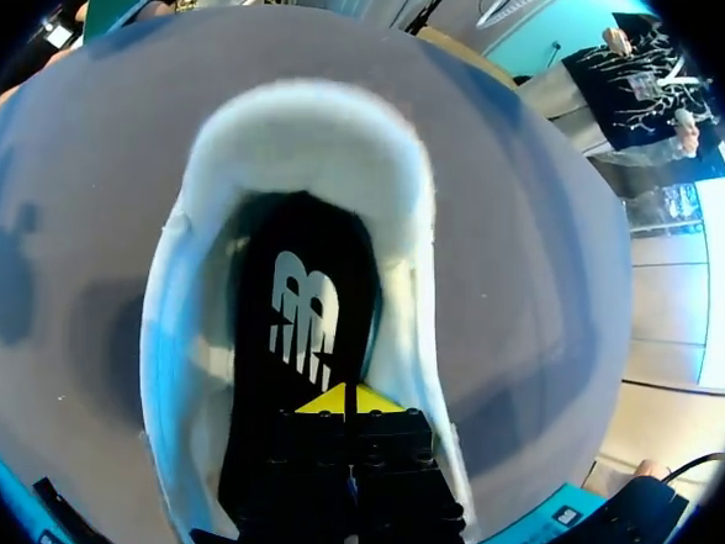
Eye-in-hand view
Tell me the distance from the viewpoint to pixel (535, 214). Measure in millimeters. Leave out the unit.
224
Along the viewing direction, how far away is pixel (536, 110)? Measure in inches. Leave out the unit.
10.4
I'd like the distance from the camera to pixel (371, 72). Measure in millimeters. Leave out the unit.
175
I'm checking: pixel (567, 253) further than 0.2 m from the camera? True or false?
True
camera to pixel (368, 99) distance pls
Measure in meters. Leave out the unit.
0.170
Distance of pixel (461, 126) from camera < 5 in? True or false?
False
